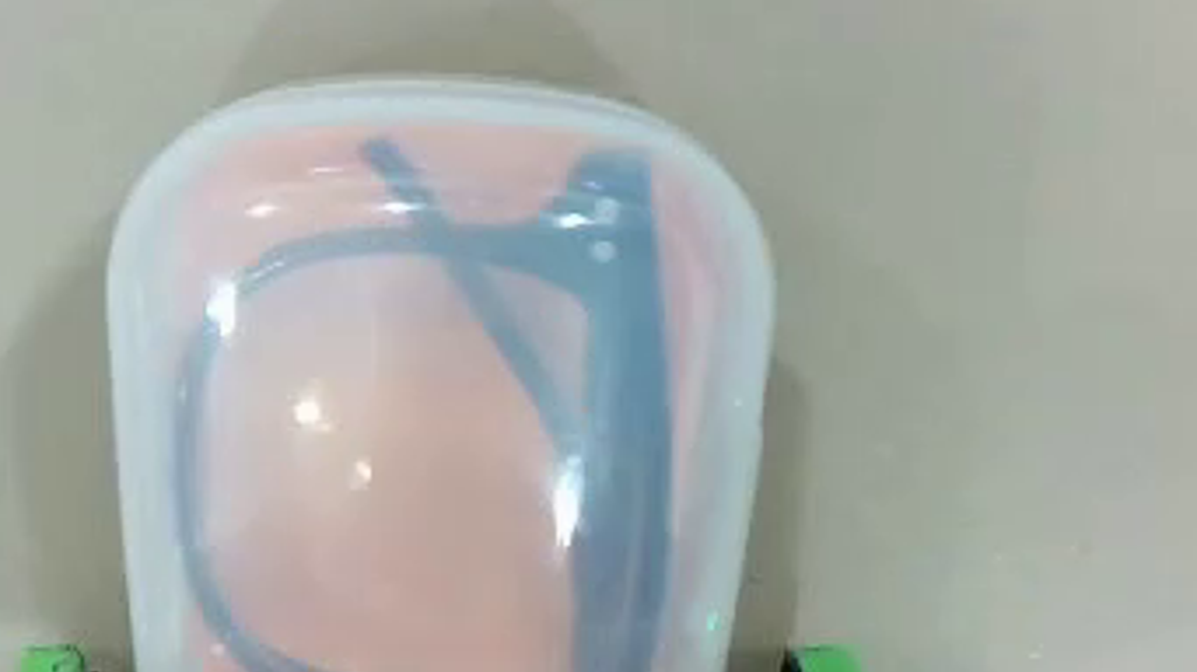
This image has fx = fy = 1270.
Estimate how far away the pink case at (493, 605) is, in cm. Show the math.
Actual size ≈ 6.8 cm
Endpoints: (131, 605), (733, 605)
Size in the image = 733 − 131 = 602 px
Distance = focal length × actual size / size in the image = 1270 × 6.8 / 602 = 14.3 cm
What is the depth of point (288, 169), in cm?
12.3
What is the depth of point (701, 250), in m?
0.129
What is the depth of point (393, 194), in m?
0.124
